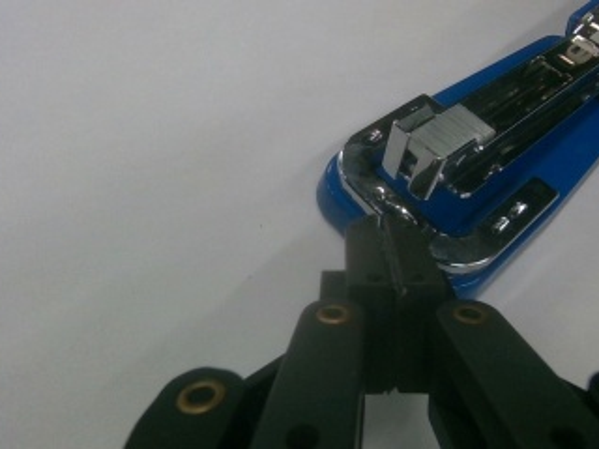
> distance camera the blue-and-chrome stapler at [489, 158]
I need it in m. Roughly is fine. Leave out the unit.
0.10
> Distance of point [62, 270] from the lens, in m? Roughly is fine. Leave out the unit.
0.11
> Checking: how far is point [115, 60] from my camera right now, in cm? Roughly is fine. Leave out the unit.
15
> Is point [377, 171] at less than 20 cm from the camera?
Yes
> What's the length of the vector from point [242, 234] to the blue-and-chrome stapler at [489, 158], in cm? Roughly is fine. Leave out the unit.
7
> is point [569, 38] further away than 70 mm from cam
Yes
